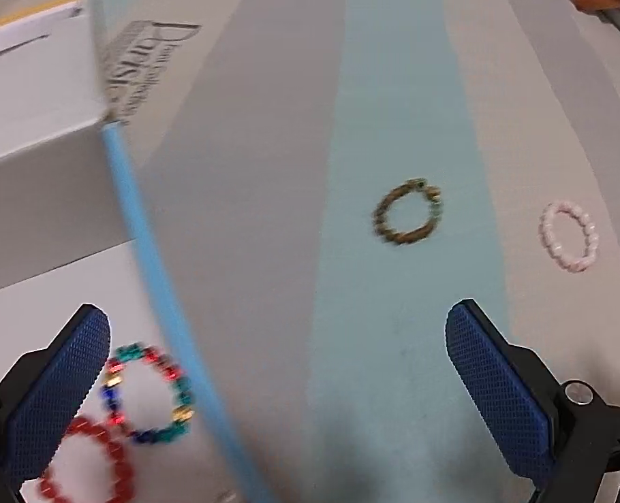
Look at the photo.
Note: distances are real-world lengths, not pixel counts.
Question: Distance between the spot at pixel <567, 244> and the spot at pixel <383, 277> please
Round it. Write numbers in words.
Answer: seven inches

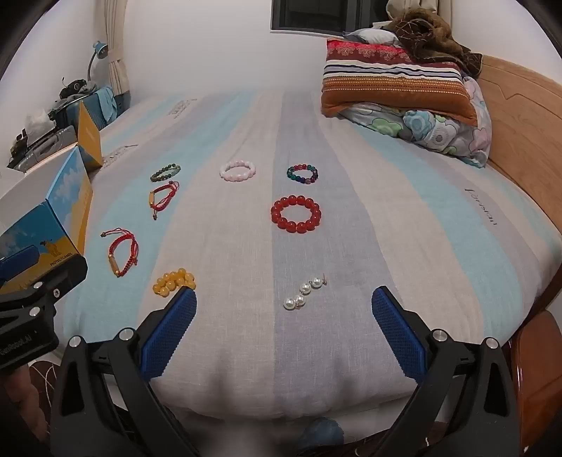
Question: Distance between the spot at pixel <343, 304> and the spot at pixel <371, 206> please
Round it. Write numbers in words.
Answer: eight inches

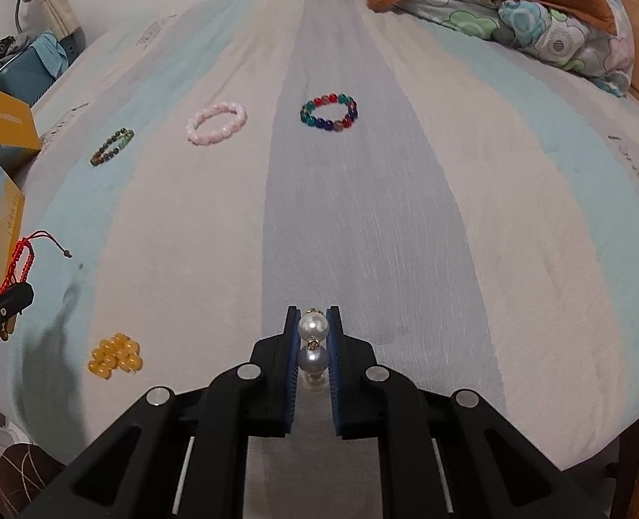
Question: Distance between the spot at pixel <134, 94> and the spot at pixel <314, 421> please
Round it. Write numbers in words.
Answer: twenty-two inches

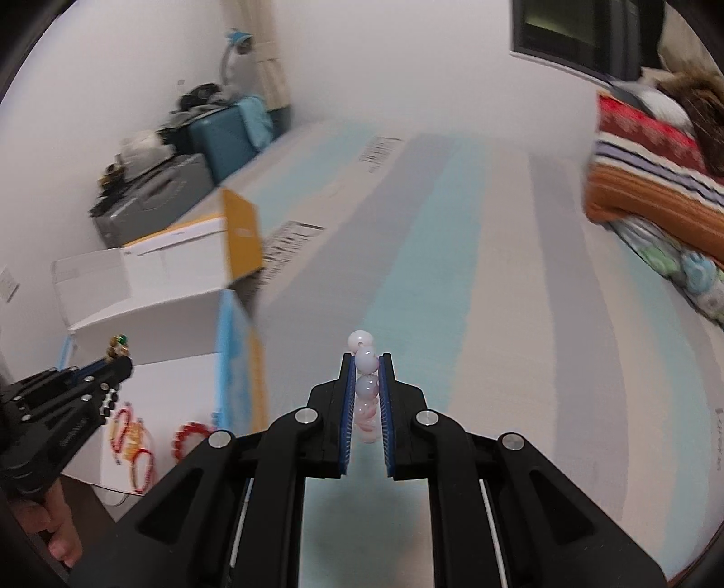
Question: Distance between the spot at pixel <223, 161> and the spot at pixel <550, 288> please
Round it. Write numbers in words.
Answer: forty-five inches

